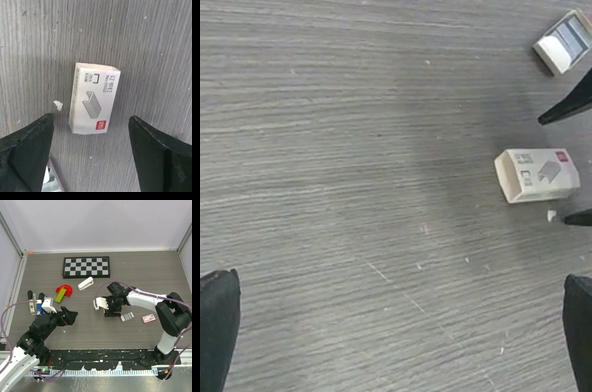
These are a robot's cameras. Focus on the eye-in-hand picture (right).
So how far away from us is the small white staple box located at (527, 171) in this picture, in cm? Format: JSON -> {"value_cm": 35.1}
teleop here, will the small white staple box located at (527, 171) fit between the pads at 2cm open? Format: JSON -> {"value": false}
